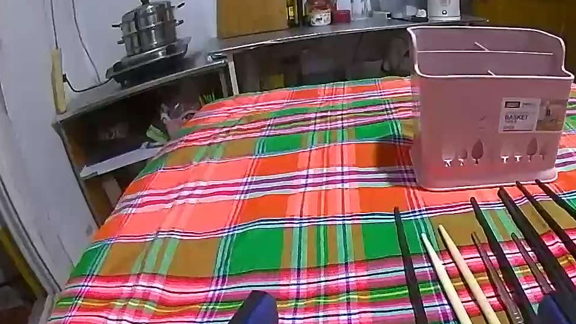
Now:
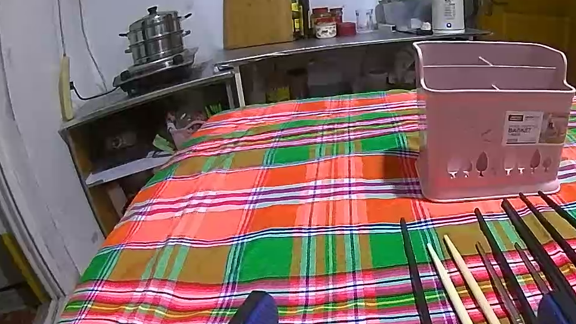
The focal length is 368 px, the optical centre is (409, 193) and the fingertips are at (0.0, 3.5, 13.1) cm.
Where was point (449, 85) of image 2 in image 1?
[445, 70]
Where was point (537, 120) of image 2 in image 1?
[534, 107]
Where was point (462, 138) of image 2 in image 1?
[457, 125]
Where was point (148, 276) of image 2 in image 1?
[138, 270]
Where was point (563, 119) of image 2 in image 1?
[561, 106]
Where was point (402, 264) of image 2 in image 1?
[396, 255]
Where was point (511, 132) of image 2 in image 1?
[508, 119]
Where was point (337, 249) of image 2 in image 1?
[329, 239]
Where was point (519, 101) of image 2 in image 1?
[516, 88]
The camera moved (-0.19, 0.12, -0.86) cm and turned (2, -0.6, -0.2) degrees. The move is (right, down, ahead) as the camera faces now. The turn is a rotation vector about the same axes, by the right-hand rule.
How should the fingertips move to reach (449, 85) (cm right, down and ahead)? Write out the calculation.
Match in image 1: (445, 70)
Lens distortion: small
Corrected for the turn = (445, 70) rotated by (-2, 0.6, 0.2) degrees = (449, 84)
Disparity in y = 84 − 85 = -1 px, too small to triangulate
Estimated depth ≈ 34.6 cm
Right of the camera ≈ 4.0 cm
Down from the camera ≈ -10.6 cm
From the fingertips = (right, down, depth) − fingertips = (4.0, -10.6, 34.6) − (0.0, 3.5, 13.1) = (4.0, -14.1, 21.5) cm
Between the fingers? no
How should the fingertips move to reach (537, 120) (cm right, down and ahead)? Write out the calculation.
Match in image 1: (534, 107)
Lens distortion: small
Corrected for the turn = (534, 107) rotated by (-2, 0.6, 0.2) degrees = (538, 121)
Disparity in x = 538 − 537 = 1 px, too small to triangulate
Estimated depth ≈ 32.6 cm
Right of the camera ≈ 12.1 cm
Down from the camera ≈ -6.9 cm
From the fingertips = (right, down, depth) − fingertips = (12.1, -6.9, 32.6) − (0.0, 3.5, 13.1) = (12.1, -10.4, 19.5) cm
Between the fingers? no
